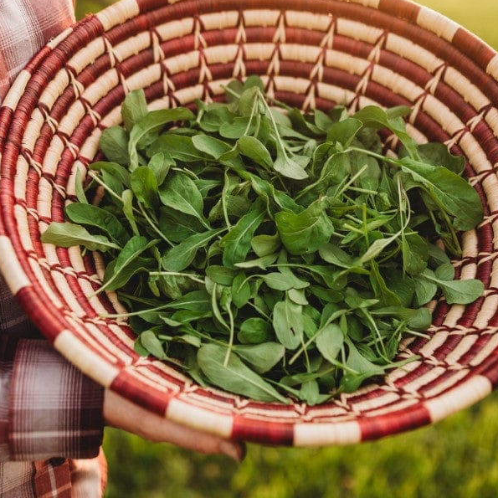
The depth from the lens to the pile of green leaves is 56.4 cm.
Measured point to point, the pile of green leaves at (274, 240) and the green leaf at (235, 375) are 8.7 cm apart.
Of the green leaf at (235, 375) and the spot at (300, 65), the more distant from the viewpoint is the spot at (300, 65).
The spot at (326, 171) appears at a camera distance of 59.7 cm.
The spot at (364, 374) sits 52.1 cm from the camera.
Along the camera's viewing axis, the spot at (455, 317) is 55.5 cm out.
